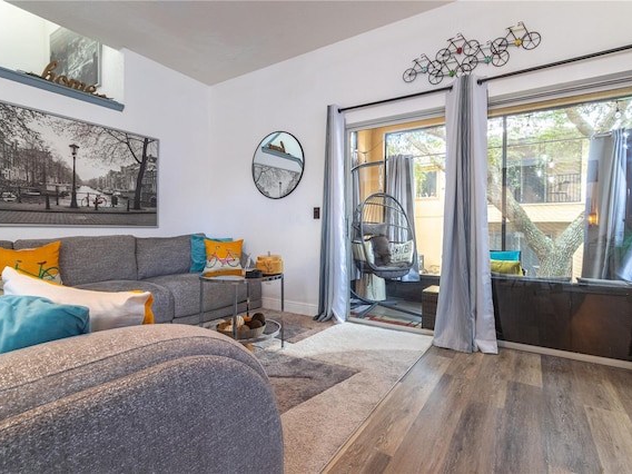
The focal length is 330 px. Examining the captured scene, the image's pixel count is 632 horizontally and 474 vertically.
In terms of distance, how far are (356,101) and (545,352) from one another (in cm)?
267

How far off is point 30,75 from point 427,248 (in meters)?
3.99

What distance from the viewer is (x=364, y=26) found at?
3.04 meters

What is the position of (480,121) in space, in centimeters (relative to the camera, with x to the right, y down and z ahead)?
(127, -89, 251)

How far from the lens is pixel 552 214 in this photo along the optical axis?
2453 millimetres

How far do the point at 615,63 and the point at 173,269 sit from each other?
4.01 metres

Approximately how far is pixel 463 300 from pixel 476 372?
0.57 metres

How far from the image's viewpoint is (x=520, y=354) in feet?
7.93

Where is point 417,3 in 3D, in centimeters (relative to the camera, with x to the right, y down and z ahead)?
(85, -193, 272)

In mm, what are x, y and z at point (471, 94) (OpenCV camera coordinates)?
(1210, -1113, 2540)

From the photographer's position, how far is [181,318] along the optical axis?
294 centimetres

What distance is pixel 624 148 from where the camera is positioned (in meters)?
2.21

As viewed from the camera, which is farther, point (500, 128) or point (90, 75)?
point (90, 75)

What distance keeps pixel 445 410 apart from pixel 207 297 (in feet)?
7.25

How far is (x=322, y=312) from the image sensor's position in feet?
11.0

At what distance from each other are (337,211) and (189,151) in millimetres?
2148

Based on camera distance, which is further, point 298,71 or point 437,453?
point 298,71

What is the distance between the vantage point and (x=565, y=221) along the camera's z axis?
2409mm

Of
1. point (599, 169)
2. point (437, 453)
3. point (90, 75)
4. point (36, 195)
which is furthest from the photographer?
point (90, 75)

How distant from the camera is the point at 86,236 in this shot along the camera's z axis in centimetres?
312

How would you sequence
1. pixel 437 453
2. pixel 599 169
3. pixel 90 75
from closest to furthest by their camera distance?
1. pixel 437 453
2. pixel 599 169
3. pixel 90 75

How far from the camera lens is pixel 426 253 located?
367 centimetres
